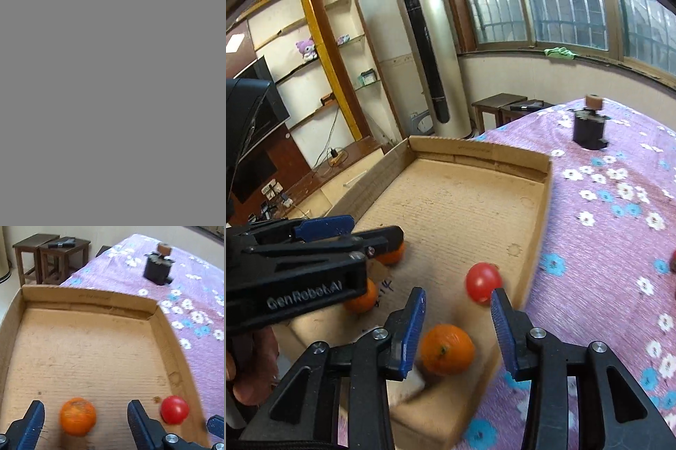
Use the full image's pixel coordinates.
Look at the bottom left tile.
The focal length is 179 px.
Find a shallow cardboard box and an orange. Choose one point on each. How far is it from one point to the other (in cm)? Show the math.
Shallow cardboard box: pixel (91, 299), depth ≈ 24.2 cm
Orange: pixel (77, 415), depth ≈ 13.8 cm
Difference across the image ≈ 12.9 cm
Depth difference = 24.2 - 13.8 = 10.4 cm
Straight-line distance = √(difference across the image² + depth difference²) = √(12.9² + 10.4²) = 16.6 cm
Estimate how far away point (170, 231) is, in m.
0.942
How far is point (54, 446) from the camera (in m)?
0.144
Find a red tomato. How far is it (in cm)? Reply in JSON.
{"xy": [174, 409], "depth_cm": 16.1}
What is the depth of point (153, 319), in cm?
25.9
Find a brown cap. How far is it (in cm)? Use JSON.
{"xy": [165, 249], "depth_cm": 29.7}
